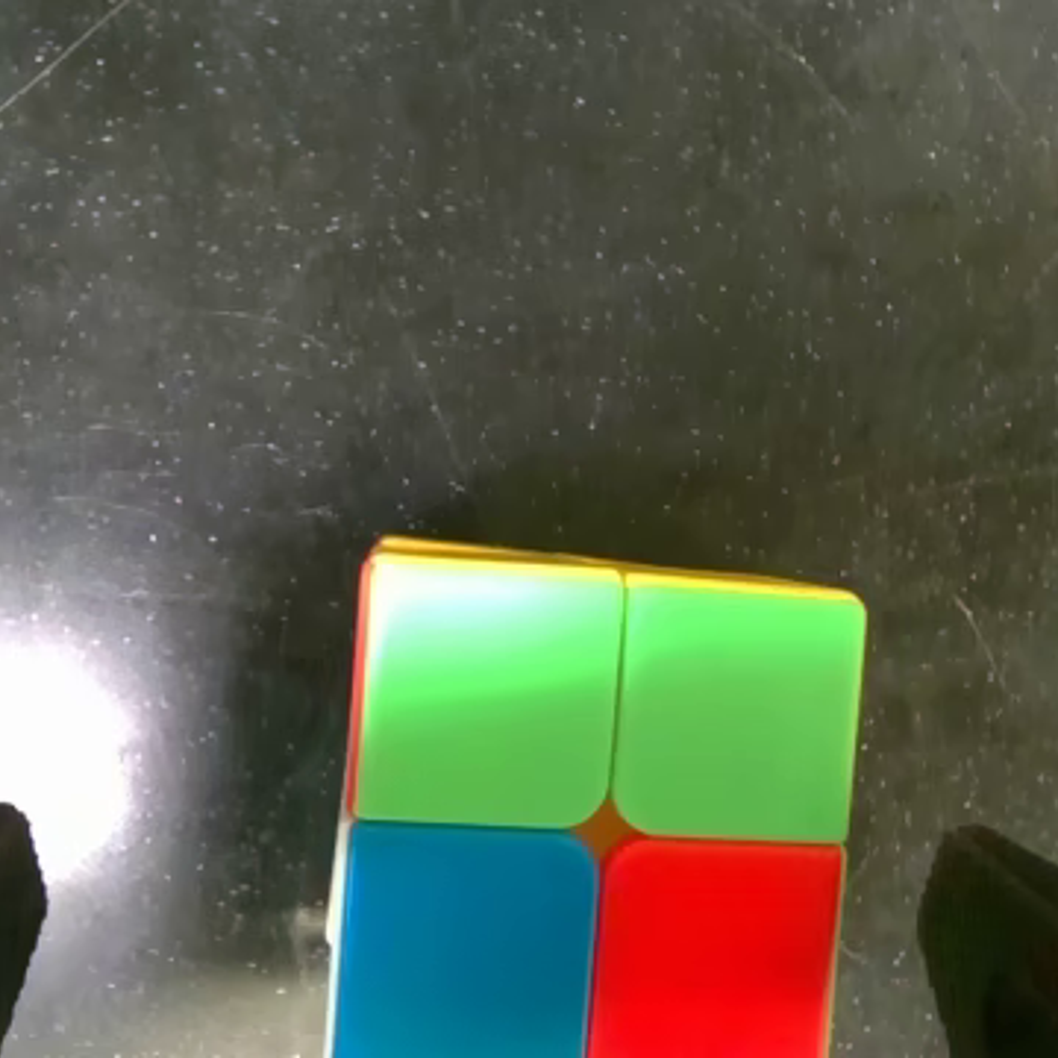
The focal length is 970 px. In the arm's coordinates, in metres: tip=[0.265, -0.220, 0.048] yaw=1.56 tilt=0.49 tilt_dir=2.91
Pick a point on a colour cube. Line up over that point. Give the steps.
Colour cube: pixel (609, 780)
Spot straight below the gripper: (485, 833)
Error right in the image ≈ 0.010 m
Error up in the image ≈ 0.008 m
Image right, in the arm's axes = (cos(yaw), sin(yaw)) = (cos(1.56), sin(1.56)) = (0.011, 1.000)
Image up, in the arm's axes = (-sin(yaw), cos(yaw)) = (-1.000, 0.011)
Move = error right * image right + error up * image up = 0.010 * (0.011, 1.000) + 0.008 * (-1.000, 0.011) = (-0.008, 0.010) m
Target = tip + move = (0.265, -0.220) + (-0.008, 0.010) = (0.257, -0.210) m
Length of the move = sqrt((-0.008)^2 + 0.010^2) = 0.013 m
Lined up before the move (within 0.02 m)? 0.013 < 0.02, so yes
